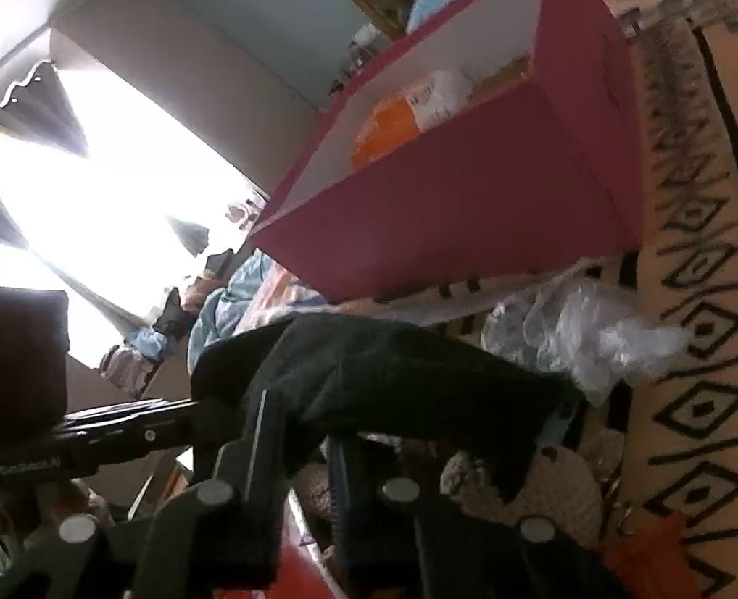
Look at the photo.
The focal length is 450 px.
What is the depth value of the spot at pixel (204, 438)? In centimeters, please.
Somewhere near 17.7 cm.

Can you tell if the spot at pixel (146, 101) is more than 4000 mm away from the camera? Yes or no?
No.

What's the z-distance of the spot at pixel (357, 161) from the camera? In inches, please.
Around 16.1 in.

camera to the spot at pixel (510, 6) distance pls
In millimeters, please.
310 mm, roughly.

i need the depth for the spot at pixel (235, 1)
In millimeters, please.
The camera is 2318 mm from the spot at pixel (235, 1).

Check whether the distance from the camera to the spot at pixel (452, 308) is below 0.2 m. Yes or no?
No.

